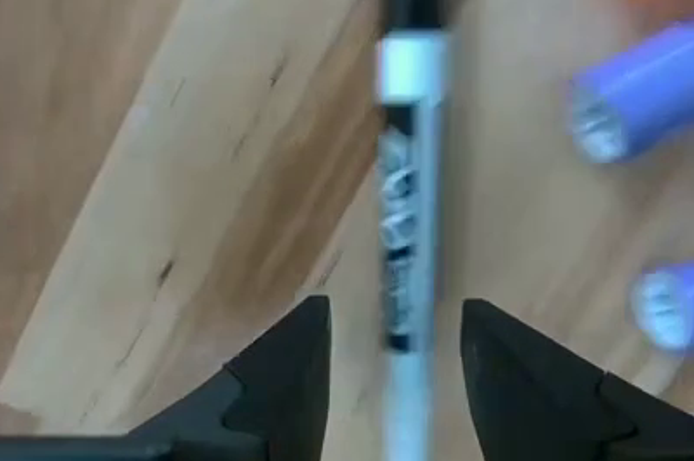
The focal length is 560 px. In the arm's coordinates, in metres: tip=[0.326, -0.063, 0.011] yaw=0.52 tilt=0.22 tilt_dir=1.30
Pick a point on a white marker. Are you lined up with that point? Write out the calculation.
White marker: pixel (401, 288)
Going straight down, the gripper lands at: (404, 326)
Gap right in the image ≈ -0.001 m
Gap up in the image ≈ 0.008 m
Image right, in the arm's axes = (cos(yaw), sin(yaw)) = (cos(0.52), sin(0.52)) = (0.868, 0.497)
Image up, in the arm's axes = (-sin(yaw), cos(yaw)) = (-0.497, 0.868)
Move = gap right × image right + gap up × image up = -0.001 × (0.868, 0.497) + 0.008 × (-0.497, 0.868) = (-0.005, 0.006) m
Goal = tip + move = (0.326, -0.063) + (-0.005, 0.006) = (0.321, -0.057) m
Length of the move = √((-0.005)² + 0.006²) = 0.008 m
Lined up (within 0.02 m)? 0.008 < 0.02, so yes
